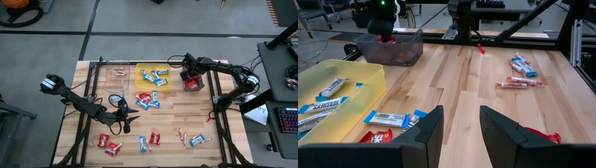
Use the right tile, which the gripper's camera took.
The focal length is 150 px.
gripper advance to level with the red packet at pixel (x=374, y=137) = 130 mm
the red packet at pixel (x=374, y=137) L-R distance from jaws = left by 146 mm
